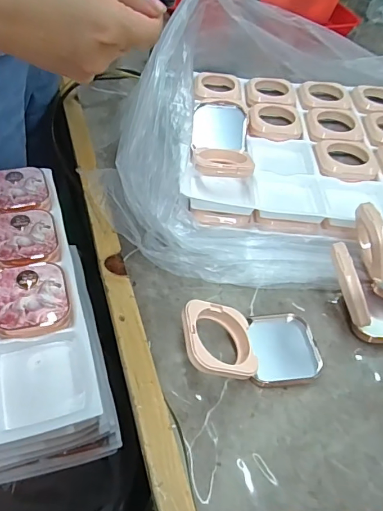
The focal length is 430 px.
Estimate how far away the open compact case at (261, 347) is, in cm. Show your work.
Edge pixels: (184, 338), (321, 358)
True size ~ 14.2 cm
Size in pixels = sqrt((321 - 184)**2 + (358 - 338)**2) = 138 px
Depth = focal length * true size / size in pixels = 430 * 14.2 / 138 = 44.2 cm
